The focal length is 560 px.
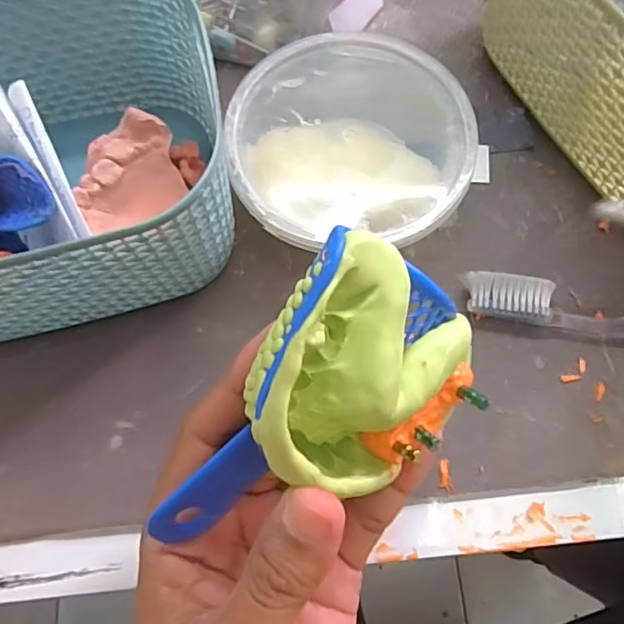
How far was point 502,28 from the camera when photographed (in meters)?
0.268

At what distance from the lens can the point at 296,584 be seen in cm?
14.4

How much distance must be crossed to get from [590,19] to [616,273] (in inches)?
4.34

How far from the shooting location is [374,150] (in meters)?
0.254

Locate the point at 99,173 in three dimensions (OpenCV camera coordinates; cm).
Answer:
(-8.9, -5.8, 24.0)

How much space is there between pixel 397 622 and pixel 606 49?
3.034ft

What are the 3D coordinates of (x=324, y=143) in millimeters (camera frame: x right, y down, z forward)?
(6, -76, 254)

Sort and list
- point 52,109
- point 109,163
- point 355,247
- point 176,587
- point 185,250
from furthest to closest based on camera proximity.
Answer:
1. point 52,109
2. point 109,163
3. point 185,250
4. point 176,587
5. point 355,247

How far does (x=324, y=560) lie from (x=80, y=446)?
13.6 centimetres

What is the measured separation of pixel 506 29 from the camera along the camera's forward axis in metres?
0.265

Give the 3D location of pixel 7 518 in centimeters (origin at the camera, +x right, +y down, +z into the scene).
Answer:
(-12.0, 8.2, 22.9)

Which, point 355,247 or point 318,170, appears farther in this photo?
point 318,170

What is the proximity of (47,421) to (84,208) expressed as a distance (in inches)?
3.57

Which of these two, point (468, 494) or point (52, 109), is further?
point (52, 109)

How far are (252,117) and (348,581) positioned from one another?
0.607 ft

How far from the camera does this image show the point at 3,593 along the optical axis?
223 millimetres

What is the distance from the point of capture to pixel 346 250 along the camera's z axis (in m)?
0.133

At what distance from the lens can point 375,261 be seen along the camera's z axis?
13.6 centimetres

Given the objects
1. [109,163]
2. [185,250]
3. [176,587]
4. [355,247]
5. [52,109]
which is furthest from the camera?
[52,109]

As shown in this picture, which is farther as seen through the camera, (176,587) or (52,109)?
(52,109)

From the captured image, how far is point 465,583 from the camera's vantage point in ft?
3.036

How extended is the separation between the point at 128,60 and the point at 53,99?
0.040 metres

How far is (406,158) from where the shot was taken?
0.252m
